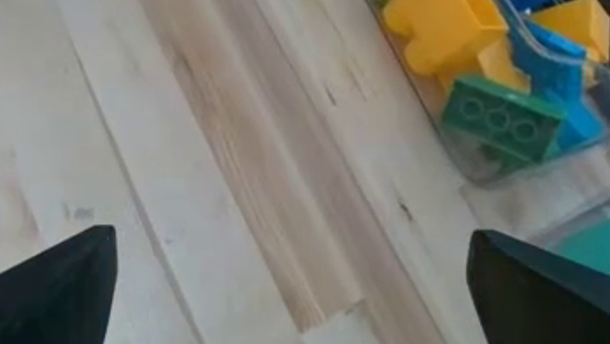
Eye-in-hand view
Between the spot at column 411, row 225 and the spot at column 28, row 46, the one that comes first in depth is the spot at column 28, row 46.
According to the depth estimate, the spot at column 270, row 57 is 0.320 meters from the camera.
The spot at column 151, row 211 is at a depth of 0.235 meters.
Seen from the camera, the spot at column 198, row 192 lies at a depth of 0.253 meters.
